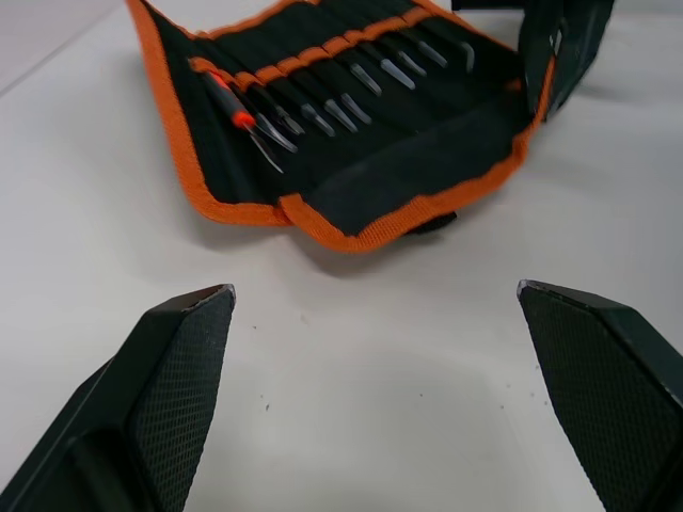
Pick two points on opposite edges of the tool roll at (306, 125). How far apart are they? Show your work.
True size: about 17.3 cm
Endpoints: (164, 125), (538, 125)
Size in pixels = 538 - 164 = 374 px
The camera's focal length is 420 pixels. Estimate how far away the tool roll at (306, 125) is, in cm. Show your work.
Depth = focal length * true size / size in pixels = 420 * 17.3 / 374 = 19.4 cm
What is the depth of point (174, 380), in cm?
6.8
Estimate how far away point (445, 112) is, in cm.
21.2
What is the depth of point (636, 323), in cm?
7.0
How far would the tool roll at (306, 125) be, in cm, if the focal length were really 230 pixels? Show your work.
Depth = focal length * true size / size in pixels = 230 * 17.3 / 374 = 10.6 cm
